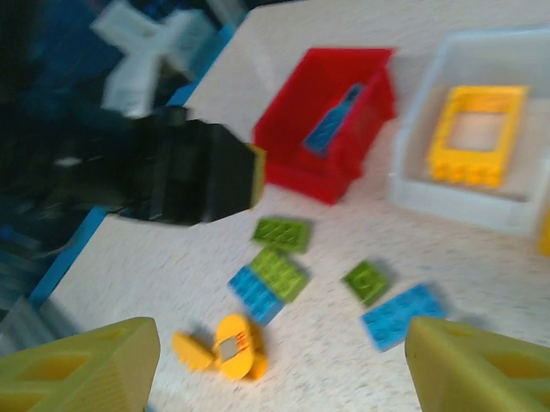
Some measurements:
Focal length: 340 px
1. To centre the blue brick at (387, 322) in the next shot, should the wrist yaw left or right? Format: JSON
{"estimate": "right"}
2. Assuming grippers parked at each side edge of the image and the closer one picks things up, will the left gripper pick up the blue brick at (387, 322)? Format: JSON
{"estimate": "no"}
